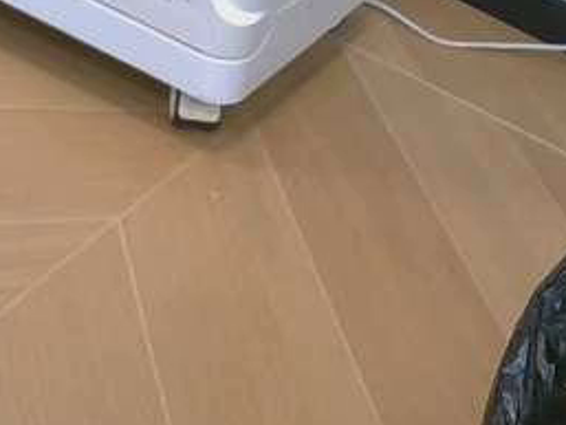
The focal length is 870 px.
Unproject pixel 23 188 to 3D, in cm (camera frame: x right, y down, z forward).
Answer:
(-19.1, -1.6, 69.8)

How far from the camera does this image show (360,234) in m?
0.74

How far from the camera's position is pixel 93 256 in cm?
65.8

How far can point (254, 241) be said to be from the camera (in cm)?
70.6

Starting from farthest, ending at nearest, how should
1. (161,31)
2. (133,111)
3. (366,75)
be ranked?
(366,75) > (133,111) > (161,31)

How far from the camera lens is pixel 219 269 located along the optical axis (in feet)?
2.21

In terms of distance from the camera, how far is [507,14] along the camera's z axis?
1.09m

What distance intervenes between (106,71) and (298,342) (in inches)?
13.53

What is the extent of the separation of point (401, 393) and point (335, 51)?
46.2cm

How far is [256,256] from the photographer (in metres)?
0.69

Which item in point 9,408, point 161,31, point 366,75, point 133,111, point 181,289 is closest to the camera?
point 9,408

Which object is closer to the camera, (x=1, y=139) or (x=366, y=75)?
(x=1, y=139)

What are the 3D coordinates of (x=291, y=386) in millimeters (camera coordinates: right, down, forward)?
(7, 120, 599)

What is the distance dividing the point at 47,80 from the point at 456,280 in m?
0.40

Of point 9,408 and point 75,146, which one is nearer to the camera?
point 9,408

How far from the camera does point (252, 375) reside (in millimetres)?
601

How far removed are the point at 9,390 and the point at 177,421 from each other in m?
0.10

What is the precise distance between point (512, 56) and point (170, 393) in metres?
0.67

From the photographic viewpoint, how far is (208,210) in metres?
0.72

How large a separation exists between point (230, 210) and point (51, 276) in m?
0.15

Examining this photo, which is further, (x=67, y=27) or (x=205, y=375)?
(x=67, y=27)

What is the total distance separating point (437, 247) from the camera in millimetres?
746

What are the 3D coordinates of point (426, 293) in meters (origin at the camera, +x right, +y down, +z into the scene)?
(0.116, 0.066, 0.697)
